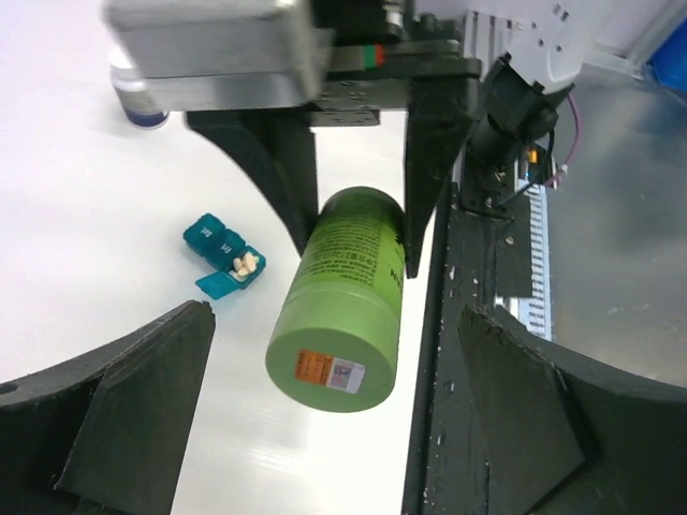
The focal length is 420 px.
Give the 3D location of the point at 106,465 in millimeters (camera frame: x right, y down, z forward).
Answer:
(-47, 41, 82)

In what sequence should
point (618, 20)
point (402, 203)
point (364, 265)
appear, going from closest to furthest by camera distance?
1. point (364, 265)
2. point (402, 203)
3. point (618, 20)

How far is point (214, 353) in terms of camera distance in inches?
16.12

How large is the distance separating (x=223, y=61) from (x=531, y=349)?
0.093m

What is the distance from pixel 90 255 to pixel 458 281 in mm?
398

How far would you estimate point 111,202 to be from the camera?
0.463 m

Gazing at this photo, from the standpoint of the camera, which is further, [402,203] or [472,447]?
[402,203]

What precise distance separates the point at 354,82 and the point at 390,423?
1.139 ft

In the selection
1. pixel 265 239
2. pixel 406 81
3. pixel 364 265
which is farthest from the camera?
pixel 265 239

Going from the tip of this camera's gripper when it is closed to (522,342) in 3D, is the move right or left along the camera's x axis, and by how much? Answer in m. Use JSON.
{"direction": "right", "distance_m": 0.047}

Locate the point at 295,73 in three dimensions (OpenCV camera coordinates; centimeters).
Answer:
(-1.0, -3.9, 8.7)

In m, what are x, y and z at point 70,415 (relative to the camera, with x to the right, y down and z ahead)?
(-0.047, 0.027, 0.071)

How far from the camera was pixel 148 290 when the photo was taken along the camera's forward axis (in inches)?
16.81

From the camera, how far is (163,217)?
1.524 ft

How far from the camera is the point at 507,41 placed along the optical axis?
2.252 ft

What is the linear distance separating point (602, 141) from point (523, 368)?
0.650 meters

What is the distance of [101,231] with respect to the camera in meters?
0.447

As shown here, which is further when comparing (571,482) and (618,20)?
(618,20)

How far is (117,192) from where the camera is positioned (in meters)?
0.469

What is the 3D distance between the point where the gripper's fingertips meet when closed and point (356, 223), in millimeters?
55

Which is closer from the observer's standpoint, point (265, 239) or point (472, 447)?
point (472, 447)

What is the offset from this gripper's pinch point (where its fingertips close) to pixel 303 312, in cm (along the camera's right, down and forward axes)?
(-1.1, 0.1, 0.0)

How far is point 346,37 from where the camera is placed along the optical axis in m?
0.129

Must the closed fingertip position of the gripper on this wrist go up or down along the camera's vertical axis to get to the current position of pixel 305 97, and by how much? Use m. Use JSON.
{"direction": "up", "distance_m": 0.054}

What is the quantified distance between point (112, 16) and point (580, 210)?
59.0 centimetres

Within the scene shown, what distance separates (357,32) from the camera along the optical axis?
12.8 centimetres

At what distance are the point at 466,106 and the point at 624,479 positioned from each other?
0.338ft
